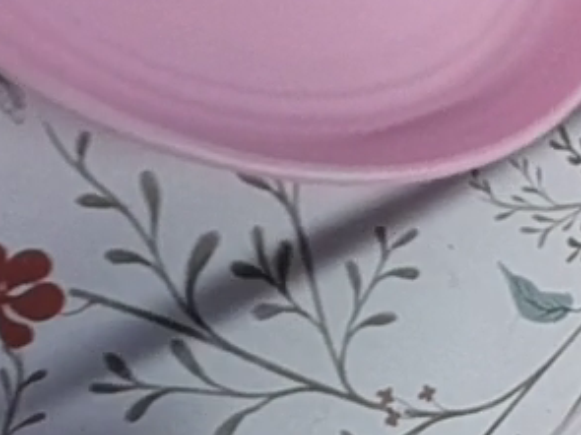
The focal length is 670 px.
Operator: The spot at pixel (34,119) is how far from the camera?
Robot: 11.6 cm
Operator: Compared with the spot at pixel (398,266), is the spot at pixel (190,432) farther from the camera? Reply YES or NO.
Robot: NO
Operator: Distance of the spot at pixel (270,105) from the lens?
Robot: 12.9 cm
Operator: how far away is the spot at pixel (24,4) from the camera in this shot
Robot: 10.8 cm
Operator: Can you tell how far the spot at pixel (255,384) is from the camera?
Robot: 12.9 cm
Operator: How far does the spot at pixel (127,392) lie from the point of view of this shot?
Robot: 11.8 cm
